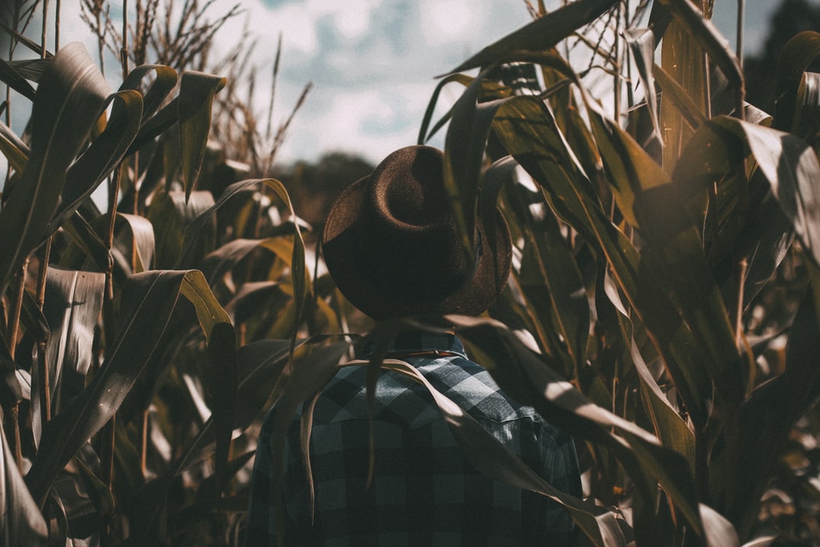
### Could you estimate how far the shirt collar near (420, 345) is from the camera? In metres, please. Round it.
Estimated at 1.26 metres.

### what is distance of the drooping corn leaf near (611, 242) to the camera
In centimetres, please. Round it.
The camera is 98 centimetres from the drooping corn leaf near (611, 242).

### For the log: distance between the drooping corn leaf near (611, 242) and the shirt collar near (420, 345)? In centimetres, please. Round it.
It comes to 39 centimetres.

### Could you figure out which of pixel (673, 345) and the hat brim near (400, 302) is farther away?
It would be the hat brim near (400, 302).

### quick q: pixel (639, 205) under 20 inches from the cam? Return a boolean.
false

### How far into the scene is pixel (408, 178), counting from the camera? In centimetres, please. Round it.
Around 121 centimetres.

